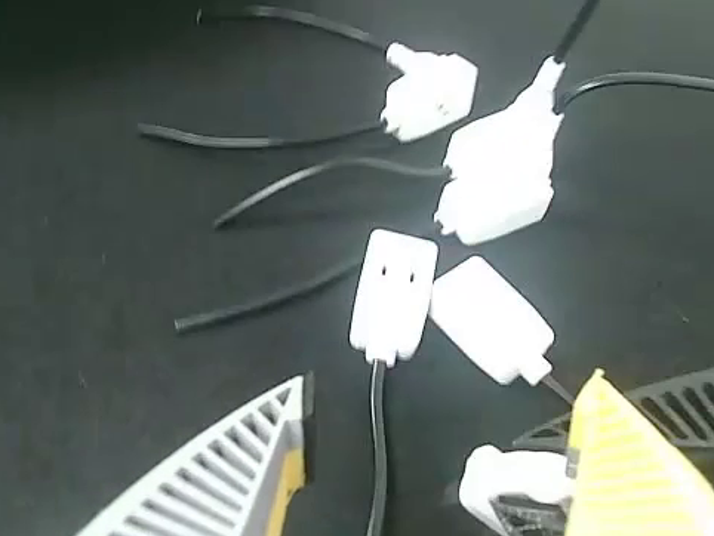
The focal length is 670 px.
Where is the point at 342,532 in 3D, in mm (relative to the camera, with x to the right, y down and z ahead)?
(-5, 92, 233)

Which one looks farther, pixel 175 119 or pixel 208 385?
pixel 175 119

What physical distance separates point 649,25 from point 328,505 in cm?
36.3

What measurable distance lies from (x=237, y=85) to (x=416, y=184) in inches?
4.37

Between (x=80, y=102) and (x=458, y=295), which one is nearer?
(x=458, y=295)

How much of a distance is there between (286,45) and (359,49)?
0.041 meters

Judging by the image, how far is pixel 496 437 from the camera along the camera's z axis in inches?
10.23

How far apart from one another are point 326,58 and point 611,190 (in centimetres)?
16.8

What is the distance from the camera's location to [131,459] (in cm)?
24.0

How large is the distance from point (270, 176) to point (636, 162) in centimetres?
19.2

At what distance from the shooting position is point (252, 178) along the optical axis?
0.322 m

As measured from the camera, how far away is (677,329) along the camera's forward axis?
29.9 cm

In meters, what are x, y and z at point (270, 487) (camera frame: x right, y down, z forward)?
(-0.013, 0.033, 0.100)

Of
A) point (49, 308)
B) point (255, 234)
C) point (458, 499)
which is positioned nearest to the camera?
point (458, 499)

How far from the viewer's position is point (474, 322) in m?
0.270

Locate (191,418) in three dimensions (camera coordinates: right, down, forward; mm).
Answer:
(-62, 56, 251)

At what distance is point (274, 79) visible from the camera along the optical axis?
0.363 m

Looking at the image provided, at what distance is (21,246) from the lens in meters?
0.285

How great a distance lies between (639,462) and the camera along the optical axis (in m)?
0.099

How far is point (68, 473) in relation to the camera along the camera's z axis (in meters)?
0.235

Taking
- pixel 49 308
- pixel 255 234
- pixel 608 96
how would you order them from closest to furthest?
1. pixel 49 308
2. pixel 255 234
3. pixel 608 96

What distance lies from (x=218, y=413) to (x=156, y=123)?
15.8 cm

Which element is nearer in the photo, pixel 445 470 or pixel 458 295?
pixel 445 470
